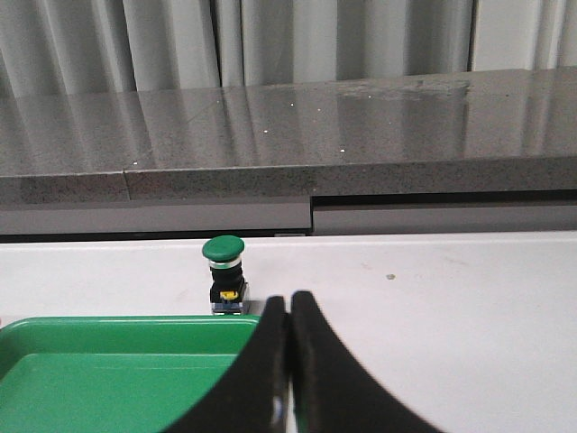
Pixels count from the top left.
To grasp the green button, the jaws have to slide left.
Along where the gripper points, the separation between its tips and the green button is 10.2 inches.
